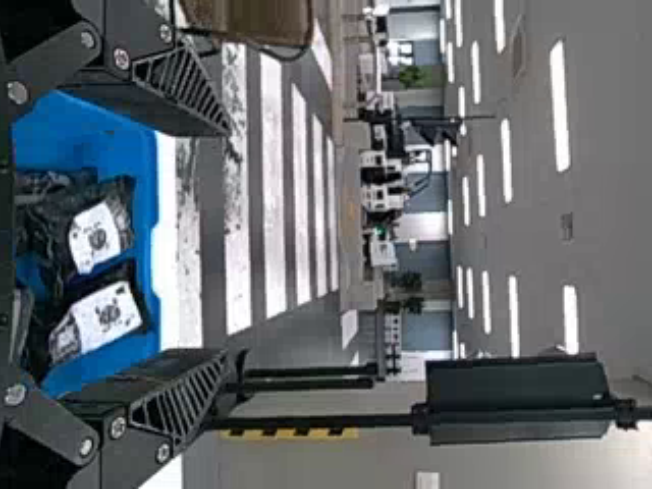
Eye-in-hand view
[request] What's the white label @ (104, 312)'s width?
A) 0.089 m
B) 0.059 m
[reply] B)
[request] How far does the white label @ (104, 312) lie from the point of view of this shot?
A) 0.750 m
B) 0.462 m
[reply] B)
